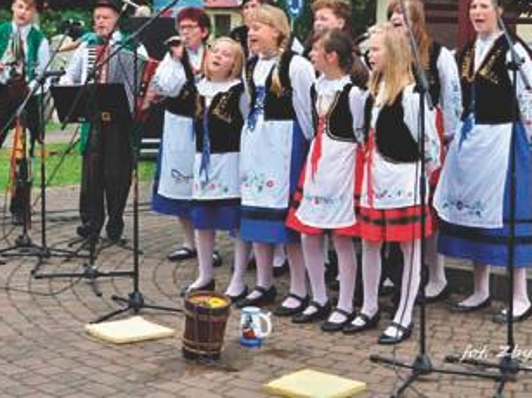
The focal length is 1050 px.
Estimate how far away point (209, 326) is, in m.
5.512
